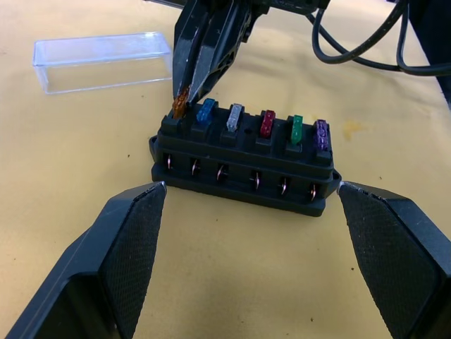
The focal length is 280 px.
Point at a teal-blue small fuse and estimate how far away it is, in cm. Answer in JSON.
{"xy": [204, 116], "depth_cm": 15.1}
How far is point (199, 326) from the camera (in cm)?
11.4
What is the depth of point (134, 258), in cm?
7.2
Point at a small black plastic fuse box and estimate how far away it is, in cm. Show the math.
Location: (240, 165)
Opposite edges: (157, 134), (338, 172)
Apparent size = sqrt((338 - 157)^2 + (172 - 134)^2) = 185 px
True size ≈ 10.3 cm
Distance from the camera = focal length * true size / apparent size = 280 * 10.3 / 185 = 15.6 cm
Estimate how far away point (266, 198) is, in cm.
15.0
